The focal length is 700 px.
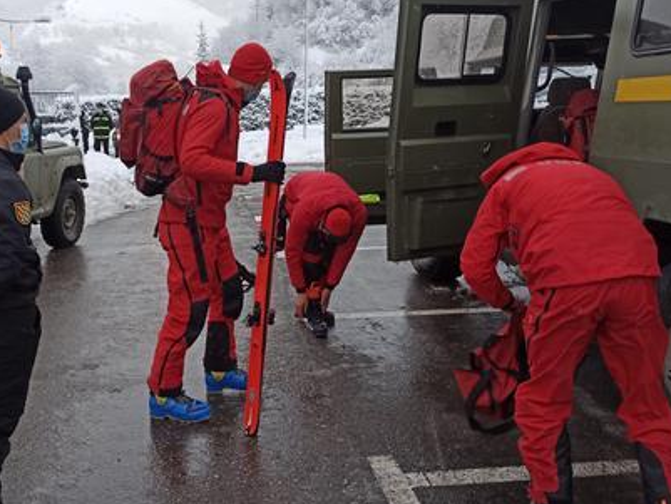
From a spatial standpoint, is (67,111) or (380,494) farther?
(67,111)

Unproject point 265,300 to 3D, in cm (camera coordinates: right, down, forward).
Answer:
(-37, 25, 371)

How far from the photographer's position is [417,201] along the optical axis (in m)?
4.89

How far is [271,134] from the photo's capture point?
357cm

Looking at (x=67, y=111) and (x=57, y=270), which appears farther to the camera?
(x=67, y=111)

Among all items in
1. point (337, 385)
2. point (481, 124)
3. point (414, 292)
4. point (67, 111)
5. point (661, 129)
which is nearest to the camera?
point (661, 129)

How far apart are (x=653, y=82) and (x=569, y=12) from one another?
230cm

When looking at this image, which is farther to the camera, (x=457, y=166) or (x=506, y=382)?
(x=457, y=166)

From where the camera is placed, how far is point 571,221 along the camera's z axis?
8.56 feet

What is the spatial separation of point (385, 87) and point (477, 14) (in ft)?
7.39

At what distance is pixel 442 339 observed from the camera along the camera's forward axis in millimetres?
5212

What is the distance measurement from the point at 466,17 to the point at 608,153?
1612 mm

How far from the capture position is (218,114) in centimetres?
350

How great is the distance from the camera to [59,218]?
8.03 meters

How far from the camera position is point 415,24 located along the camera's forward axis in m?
4.60

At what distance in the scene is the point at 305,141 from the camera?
27.6 m

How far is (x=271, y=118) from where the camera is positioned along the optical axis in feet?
11.9

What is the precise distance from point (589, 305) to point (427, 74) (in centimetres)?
275

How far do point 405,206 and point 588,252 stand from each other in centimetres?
237

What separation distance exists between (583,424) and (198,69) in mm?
2758

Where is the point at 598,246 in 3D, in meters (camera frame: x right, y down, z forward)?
(0.90, -0.02, 2.56)

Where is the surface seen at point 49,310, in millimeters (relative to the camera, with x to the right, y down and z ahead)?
(-2413, 496, 5731)

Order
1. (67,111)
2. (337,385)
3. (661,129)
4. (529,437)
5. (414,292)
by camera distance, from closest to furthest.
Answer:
(529,437) < (661,129) < (337,385) < (414,292) < (67,111)
